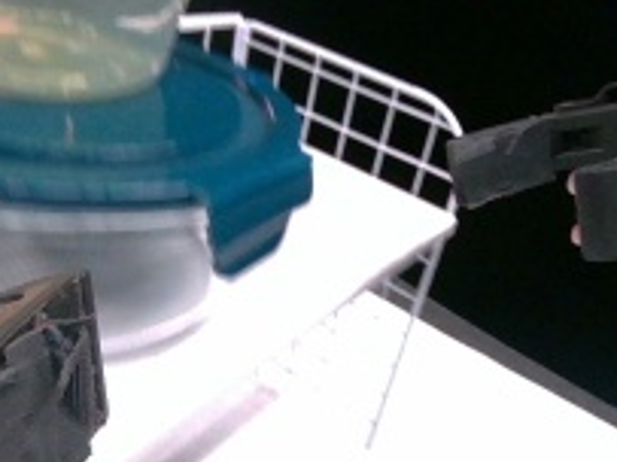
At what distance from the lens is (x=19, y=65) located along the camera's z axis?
0.185 metres

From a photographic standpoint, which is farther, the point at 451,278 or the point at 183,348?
the point at 451,278

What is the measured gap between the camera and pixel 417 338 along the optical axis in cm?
58.1

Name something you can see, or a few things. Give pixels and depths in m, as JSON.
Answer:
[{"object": "blue-lidded container", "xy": [25, 141], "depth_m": 0.170}]

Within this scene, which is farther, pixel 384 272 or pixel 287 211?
pixel 384 272

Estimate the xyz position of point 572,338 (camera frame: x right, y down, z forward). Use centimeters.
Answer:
(55.4, 22.5, 132.7)

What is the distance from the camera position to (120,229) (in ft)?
0.546

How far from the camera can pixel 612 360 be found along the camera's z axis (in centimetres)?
129.3

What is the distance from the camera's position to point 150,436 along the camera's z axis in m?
0.182

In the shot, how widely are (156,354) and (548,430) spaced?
1.315ft

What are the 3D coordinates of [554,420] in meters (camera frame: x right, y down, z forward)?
(0.203, 0.156, 0.518)

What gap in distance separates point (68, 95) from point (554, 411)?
47.1 centimetres

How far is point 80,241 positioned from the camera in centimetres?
17.0

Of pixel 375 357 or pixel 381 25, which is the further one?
pixel 381 25

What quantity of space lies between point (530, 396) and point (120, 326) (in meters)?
0.434

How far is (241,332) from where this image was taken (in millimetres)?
229

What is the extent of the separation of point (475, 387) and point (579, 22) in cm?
77.1

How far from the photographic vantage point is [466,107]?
1.227 metres
